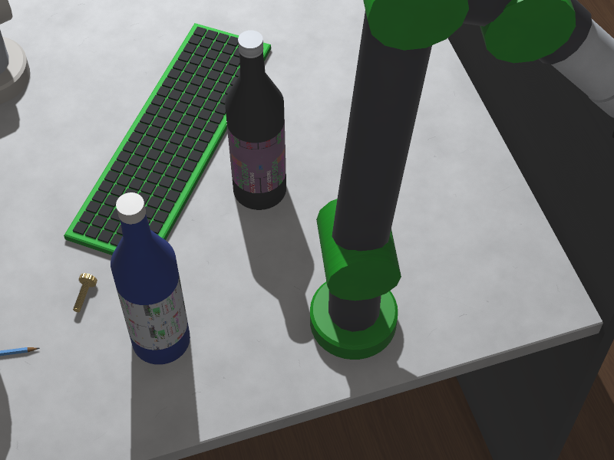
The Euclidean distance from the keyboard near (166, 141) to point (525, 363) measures 0.68 m.
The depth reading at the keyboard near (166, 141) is 1.61 m.
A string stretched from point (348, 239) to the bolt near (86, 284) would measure 0.41 m.
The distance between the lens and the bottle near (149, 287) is 1.27 m.
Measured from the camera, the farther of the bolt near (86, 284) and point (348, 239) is the bolt near (86, 284).
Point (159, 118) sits 1.63 m from the camera.
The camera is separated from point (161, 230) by 1.52 m.
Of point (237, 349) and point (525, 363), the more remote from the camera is point (525, 363).
